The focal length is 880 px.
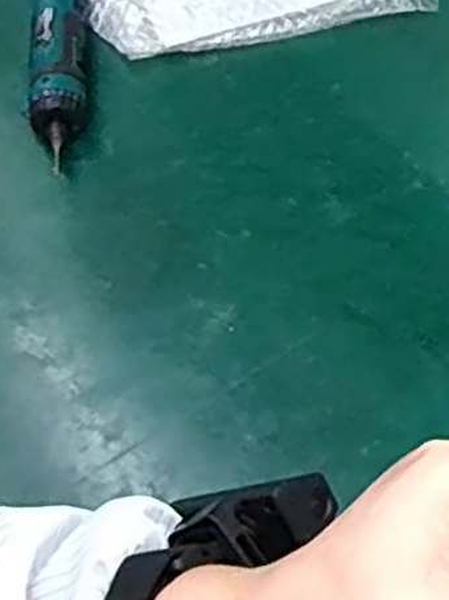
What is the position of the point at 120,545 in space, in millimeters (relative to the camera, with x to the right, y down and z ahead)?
(-37, 88, 326)

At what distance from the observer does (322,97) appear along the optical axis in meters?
0.63

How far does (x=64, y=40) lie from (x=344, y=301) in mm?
284

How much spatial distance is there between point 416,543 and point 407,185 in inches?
15.47

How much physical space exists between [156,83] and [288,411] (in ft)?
0.91

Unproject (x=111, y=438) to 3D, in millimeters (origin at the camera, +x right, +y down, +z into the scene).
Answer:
(-64, 79, 519)

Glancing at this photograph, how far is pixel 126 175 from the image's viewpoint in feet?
2.03

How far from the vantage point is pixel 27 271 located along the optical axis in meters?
0.58

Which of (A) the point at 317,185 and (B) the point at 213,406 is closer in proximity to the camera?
(B) the point at 213,406

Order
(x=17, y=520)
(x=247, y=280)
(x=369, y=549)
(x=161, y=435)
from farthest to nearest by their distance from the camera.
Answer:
(x=247, y=280)
(x=161, y=435)
(x=17, y=520)
(x=369, y=549)

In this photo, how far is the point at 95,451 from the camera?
515 mm

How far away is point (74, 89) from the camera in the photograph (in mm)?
624

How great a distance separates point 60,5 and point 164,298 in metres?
0.25

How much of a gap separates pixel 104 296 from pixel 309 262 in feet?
0.44

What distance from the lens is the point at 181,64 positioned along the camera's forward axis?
2.171 ft

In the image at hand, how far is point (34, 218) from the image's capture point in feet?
1.99

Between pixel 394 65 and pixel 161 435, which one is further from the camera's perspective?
pixel 394 65

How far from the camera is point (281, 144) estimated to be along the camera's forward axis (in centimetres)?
61.7

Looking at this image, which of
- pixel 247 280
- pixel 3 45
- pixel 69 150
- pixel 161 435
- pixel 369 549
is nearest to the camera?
pixel 369 549

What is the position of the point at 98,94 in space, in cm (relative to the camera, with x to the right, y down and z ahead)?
(-9.1, -14.9, 64.2)

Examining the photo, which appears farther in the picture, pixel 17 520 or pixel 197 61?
pixel 197 61

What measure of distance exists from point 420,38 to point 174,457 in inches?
14.68

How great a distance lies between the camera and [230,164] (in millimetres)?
611
